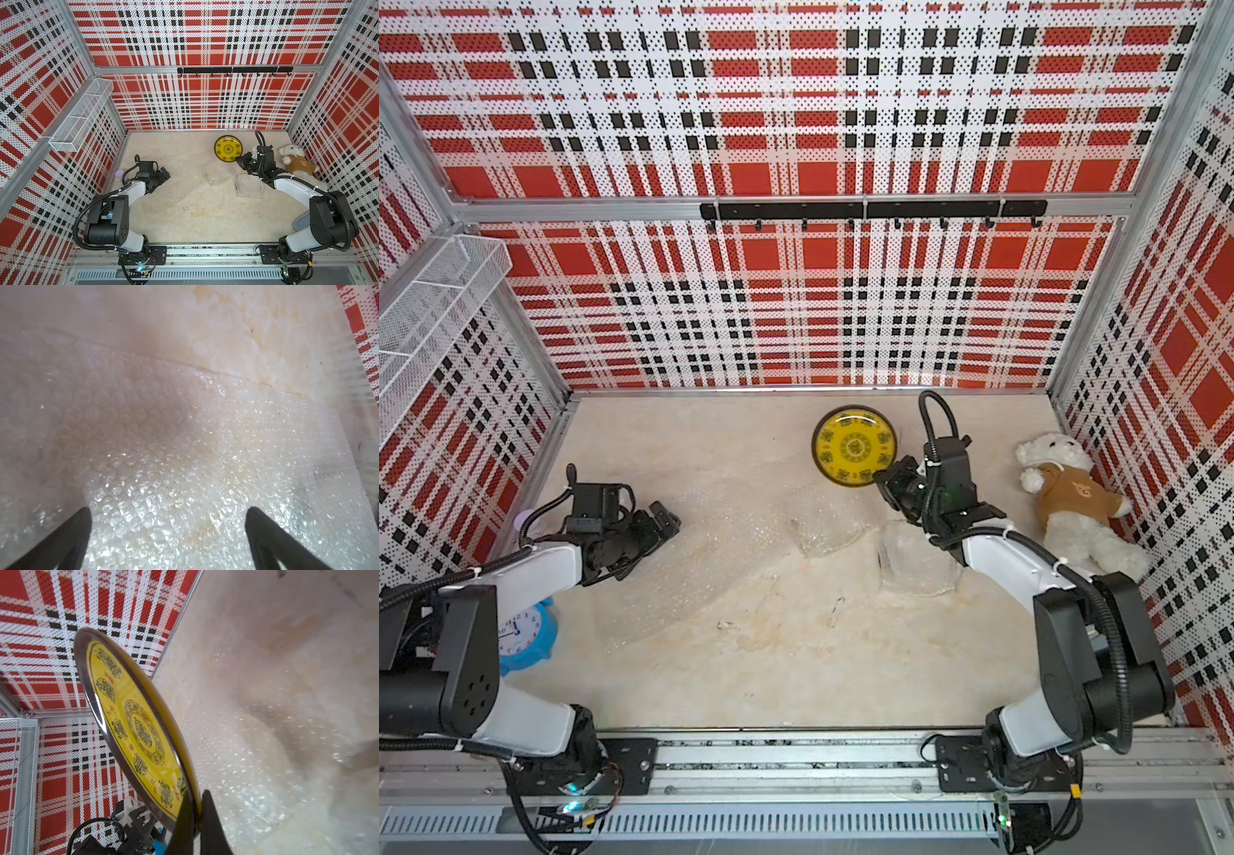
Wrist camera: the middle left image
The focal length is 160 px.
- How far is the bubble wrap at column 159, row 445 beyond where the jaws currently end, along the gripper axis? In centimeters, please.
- 4.4 cm.
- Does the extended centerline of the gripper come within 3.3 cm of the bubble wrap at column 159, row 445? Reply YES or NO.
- YES.
